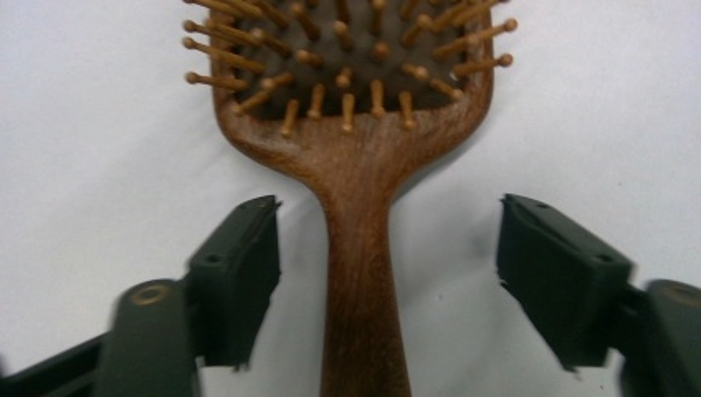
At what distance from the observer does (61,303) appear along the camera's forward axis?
122mm

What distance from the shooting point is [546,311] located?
0.075m

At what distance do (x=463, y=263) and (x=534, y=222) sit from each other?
3.8 centimetres

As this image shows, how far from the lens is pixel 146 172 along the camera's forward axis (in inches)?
4.83

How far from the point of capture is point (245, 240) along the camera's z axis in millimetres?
74

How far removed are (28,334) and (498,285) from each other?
15.8 cm

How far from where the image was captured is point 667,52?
11.3 centimetres

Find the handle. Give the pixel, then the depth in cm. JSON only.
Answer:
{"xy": [359, 273], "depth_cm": 10.1}

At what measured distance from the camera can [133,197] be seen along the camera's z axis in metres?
0.122

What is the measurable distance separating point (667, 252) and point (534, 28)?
0.081m

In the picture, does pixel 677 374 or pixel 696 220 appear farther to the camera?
pixel 696 220

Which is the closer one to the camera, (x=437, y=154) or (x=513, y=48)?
(x=437, y=154)

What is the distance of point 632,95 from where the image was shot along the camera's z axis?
11.3cm

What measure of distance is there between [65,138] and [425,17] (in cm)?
12.8

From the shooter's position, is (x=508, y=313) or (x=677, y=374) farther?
(x=508, y=313)

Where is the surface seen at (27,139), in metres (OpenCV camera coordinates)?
(-0.115, -0.021, 0.127)

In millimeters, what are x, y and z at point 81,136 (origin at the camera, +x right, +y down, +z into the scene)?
(-95, -22, 125)

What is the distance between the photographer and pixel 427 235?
0.115 meters
